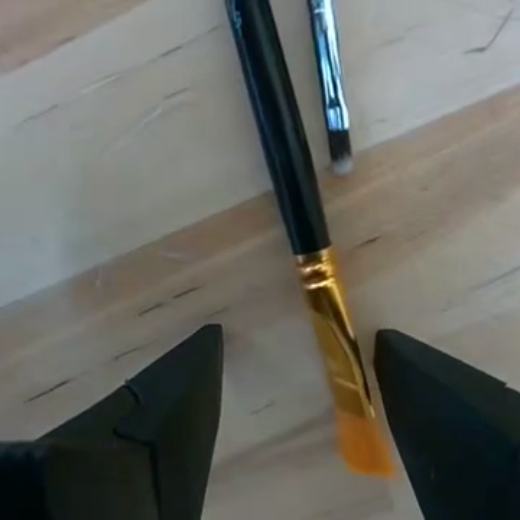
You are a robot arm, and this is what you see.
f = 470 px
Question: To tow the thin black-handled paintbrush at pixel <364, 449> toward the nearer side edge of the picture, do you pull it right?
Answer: yes

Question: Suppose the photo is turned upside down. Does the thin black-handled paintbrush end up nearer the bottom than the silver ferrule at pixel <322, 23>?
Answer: no

